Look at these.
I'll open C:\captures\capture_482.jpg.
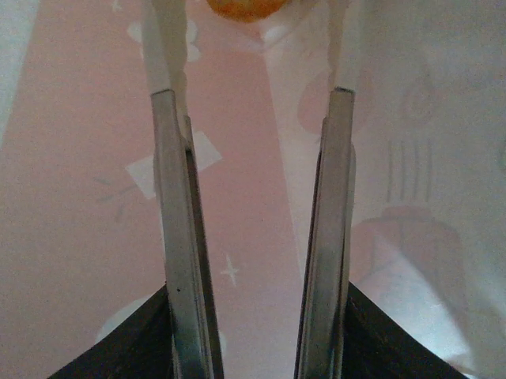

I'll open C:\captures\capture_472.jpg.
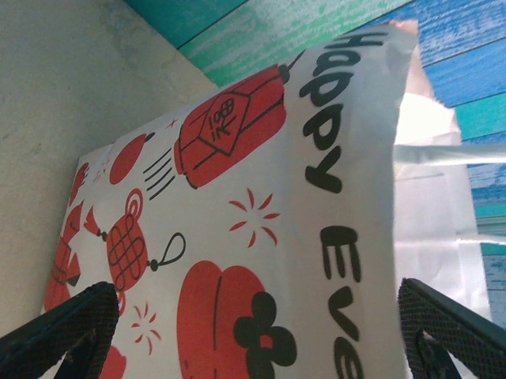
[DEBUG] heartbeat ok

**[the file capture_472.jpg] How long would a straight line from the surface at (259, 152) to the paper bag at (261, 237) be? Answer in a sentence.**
Between the surface at (259, 152) and the paper bag at (261, 237), the distance is 3.1 cm.

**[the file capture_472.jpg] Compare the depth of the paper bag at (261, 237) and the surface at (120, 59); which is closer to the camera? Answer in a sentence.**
In the depth comparison of the paper bag at (261, 237) and the surface at (120, 59), the closer one is the paper bag at (261, 237).

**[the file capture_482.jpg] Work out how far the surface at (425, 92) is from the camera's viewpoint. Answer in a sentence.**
The z-distance from the camera to the surface at (425, 92) is 13.2 cm.

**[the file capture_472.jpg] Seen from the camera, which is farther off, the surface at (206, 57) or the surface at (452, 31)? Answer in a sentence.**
Out of the surface at (206, 57) and the surface at (452, 31), the one further from the camera is the surface at (206, 57).

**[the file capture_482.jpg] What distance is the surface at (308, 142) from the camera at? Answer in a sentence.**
The surface at (308, 142) sits 18.9 cm from the camera.

